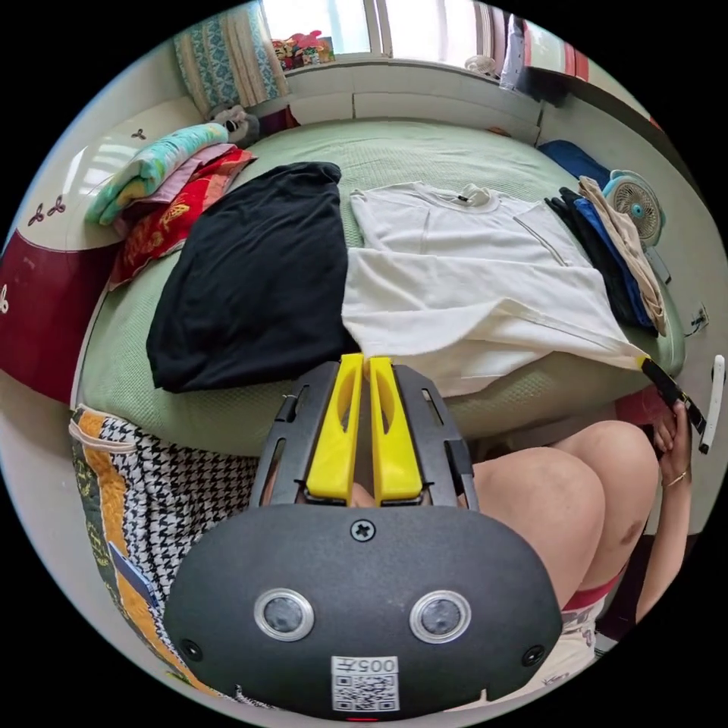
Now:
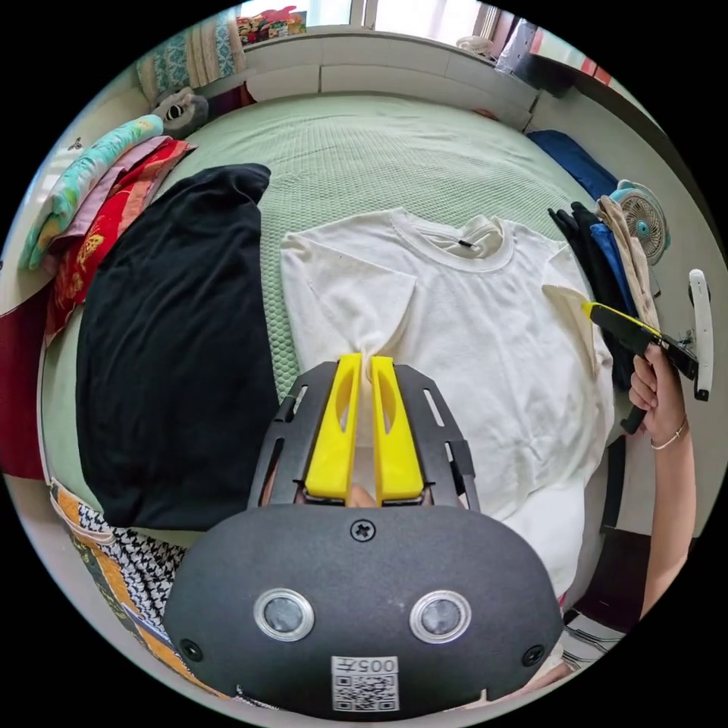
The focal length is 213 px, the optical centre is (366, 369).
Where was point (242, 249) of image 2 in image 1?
[332, 204]
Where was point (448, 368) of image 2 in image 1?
[467, 279]
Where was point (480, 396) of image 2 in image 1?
[493, 298]
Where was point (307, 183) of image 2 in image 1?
[363, 182]
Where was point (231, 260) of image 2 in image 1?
[324, 209]
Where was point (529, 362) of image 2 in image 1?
[530, 285]
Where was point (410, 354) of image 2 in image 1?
[440, 269]
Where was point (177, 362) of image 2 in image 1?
[282, 255]
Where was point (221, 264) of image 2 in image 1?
[318, 210]
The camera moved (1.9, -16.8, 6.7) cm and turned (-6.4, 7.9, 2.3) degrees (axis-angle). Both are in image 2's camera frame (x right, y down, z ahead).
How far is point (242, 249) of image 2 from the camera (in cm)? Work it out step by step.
Same point in image 1: (332, 204)
Lens distortion: too large to triangulate
Estimated depth ≈ 16.7 cm
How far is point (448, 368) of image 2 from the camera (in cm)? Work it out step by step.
Same point in image 1: (467, 279)
Lens distortion: too large to triangulate
Estimated depth ≈ 21.4 cm
